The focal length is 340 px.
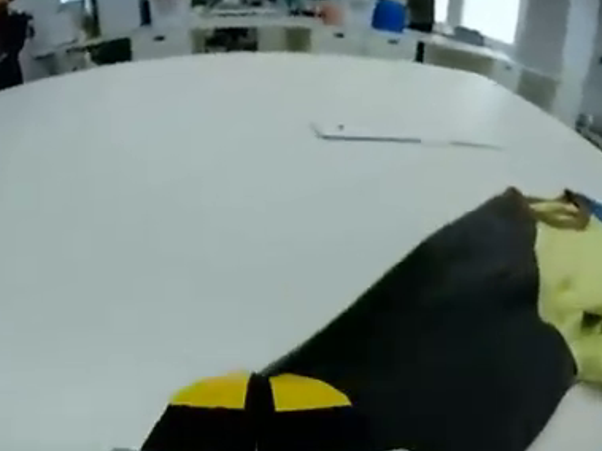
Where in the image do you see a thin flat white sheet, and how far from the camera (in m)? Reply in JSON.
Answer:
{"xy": [402, 137], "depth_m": 0.404}

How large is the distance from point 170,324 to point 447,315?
15.5 cm

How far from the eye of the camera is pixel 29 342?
0.138 m

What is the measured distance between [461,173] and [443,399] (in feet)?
0.891

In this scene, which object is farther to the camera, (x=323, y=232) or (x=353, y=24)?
(x=353, y=24)

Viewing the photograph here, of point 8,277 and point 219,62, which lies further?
point 219,62

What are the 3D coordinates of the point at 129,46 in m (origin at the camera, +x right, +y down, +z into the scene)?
(-1.101, -1.210, 1.802)

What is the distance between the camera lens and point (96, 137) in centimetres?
37.8

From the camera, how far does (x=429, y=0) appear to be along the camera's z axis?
293.6cm

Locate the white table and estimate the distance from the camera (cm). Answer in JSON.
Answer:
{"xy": [132, 253], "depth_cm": 21.0}

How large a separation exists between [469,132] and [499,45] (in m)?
4.515

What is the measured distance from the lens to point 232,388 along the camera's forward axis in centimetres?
9.4

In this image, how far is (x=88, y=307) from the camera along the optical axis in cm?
16.7

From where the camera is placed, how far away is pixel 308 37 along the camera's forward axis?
1998 millimetres

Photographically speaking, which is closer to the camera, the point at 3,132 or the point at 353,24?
the point at 3,132

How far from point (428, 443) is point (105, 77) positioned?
938mm

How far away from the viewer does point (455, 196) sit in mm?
303

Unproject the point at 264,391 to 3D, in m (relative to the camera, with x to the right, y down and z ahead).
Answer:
(-0.011, 0.055, 0.102)

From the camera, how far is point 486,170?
1.184 feet
